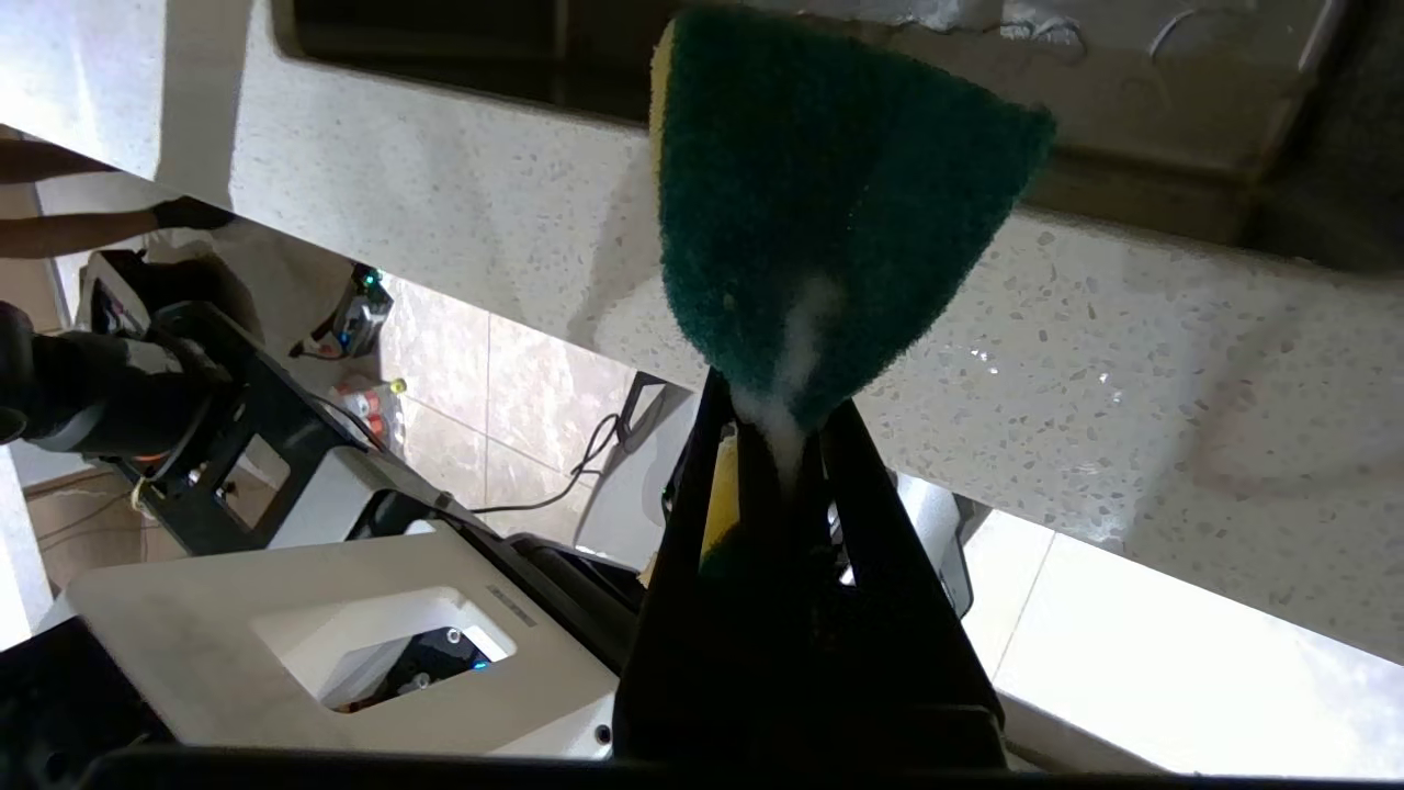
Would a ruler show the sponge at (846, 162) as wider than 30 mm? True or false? true
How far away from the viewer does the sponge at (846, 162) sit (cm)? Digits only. 9
